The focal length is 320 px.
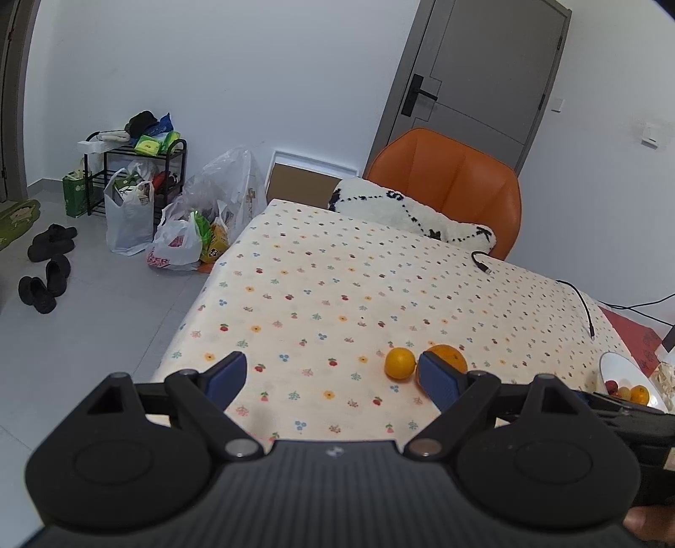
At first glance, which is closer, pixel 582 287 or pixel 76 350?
pixel 76 350

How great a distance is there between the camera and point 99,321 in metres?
1.02

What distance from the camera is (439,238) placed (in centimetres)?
83.4

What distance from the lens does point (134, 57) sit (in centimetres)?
117.1

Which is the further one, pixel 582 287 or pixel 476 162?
pixel 582 287

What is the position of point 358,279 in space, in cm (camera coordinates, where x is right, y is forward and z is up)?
(2.7, 34.9, 0.2)

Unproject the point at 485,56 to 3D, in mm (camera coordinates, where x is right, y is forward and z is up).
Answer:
(812, 1216, 1208)

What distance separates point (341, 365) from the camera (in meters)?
0.24

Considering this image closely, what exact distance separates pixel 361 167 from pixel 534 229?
100.0 centimetres

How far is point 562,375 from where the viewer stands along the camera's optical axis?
0.980 feet

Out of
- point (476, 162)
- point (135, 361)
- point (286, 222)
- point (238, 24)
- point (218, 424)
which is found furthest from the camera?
point (238, 24)

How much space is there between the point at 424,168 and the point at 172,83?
1.45 m

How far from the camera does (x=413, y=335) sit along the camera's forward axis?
295mm

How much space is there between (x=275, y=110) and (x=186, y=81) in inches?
21.60

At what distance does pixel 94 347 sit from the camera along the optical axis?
91.6 cm

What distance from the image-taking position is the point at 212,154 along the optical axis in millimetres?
1566

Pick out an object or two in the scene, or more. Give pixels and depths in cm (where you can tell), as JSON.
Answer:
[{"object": "white cushion", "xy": [405, 210], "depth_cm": 82.7}, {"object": "large orange", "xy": [446, 356]}, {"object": "white bowl", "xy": [612, 371]}, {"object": "tablecloth", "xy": [337, 278], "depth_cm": 33.7}, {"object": "orange chair", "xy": [451, 177], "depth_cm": 88.9}, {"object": "small orange", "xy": [400, 363], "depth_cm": 23.4}]

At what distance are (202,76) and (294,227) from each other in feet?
4.96
